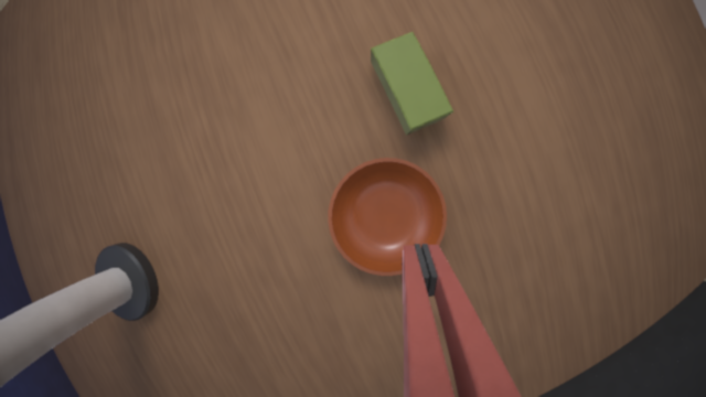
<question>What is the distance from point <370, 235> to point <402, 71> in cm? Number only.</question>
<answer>14</answer>
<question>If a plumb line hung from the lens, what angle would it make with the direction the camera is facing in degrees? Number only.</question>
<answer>5</answer>
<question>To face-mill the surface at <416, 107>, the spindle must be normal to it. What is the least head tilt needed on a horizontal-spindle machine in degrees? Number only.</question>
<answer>90</answer>
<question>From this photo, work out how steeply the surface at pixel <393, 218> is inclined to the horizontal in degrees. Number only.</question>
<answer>0</answer>
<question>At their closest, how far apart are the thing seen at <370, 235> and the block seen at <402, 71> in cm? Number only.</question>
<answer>2</answer>
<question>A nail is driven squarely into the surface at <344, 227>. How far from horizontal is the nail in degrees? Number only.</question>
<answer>41</answer>
